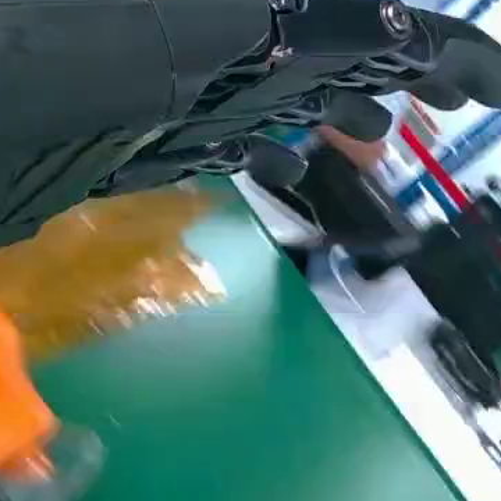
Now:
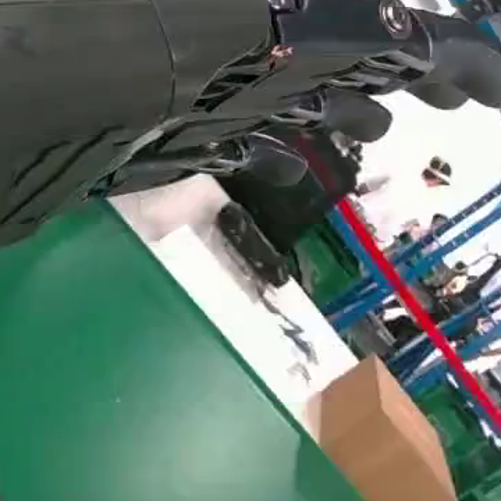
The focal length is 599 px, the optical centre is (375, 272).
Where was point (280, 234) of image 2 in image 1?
[480, 346]
